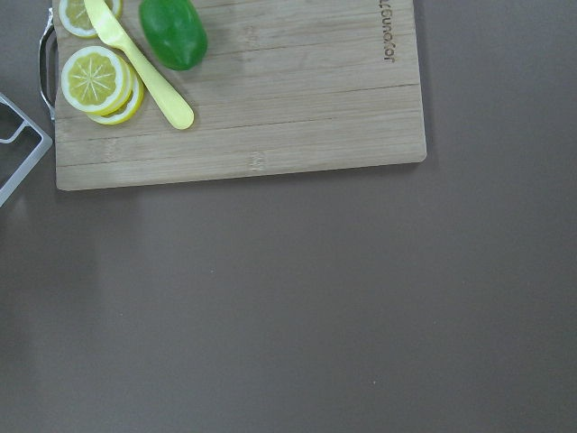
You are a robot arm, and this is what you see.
Looking at the spot at pixel x=5, y=321 and the spot at pixel x=151, y=21, the one further back is the spot at pixel x=5, y=321.
In camera coordinates, the spot at pixel x=261, y=308 has a depth of 37.0 cm.
In camera coordinates, the spot at pixel x=348, y=41 has a depth of 36.1 cm.
The camera sees the spot at pixel x=215, y=109 at a depth of 36.8 cm.
The spot at pixel x=310, y=298 has a depth from the camera of 36.7 cm.
